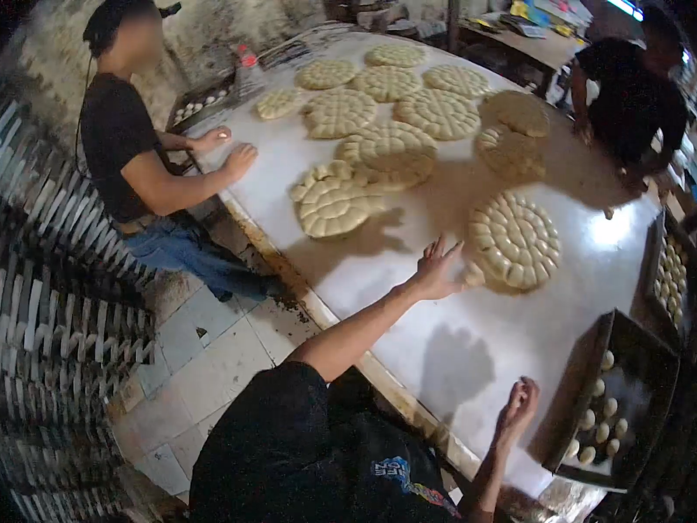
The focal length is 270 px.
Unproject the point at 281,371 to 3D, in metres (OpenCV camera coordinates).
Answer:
(-0.096, 0.157, 0.353)

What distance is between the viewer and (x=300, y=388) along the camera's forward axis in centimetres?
32.4

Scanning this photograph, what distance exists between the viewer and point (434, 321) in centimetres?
52.9

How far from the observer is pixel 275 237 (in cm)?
90.6

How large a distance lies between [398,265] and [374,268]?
5.7 cm

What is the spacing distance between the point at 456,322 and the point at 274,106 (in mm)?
969

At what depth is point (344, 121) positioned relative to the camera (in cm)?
78.9

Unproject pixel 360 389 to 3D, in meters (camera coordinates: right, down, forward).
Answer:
(0.024, 0.256, 0.494)

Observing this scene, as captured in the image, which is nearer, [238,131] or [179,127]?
[238,131]

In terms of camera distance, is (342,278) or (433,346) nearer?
(433,346)

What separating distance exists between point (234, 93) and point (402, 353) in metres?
1.32

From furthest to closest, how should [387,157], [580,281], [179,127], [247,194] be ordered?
[179,127], [247,194], [387,157], [580,281]

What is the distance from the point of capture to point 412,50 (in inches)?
36.73

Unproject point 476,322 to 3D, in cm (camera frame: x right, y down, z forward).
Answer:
(27.1, 12.9, 51.0)

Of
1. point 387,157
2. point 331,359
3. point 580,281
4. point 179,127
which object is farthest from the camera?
point 179,127

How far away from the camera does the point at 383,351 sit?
1.732 ft

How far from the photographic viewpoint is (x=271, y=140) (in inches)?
34.98

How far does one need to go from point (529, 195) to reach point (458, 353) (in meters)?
0.45

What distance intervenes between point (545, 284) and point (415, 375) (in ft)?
1.21

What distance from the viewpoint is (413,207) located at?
62.0 cm

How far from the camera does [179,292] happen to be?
1731mm

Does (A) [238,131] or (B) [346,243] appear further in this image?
(A) [238,131]

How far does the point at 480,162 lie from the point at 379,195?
304 mm
